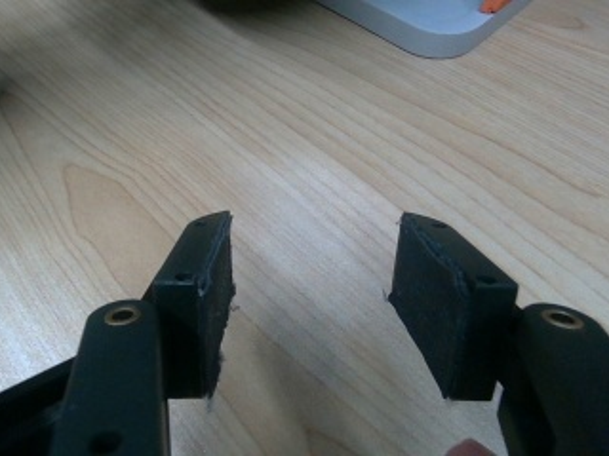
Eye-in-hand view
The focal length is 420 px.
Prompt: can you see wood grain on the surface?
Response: yes, it's clearly visible

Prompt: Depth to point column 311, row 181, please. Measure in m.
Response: 0.153 meters

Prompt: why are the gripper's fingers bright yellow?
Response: they aren't yellow, they're black

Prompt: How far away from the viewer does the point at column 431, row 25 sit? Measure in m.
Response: 0.185 meters

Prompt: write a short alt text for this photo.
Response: an open black gripper over a light wooden surface, with the corner of a grey tray at the top.

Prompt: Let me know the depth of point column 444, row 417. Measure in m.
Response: 0.114 meters

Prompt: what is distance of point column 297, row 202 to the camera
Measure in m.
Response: 0.149 meters

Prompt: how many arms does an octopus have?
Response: an octopus has eight arms.

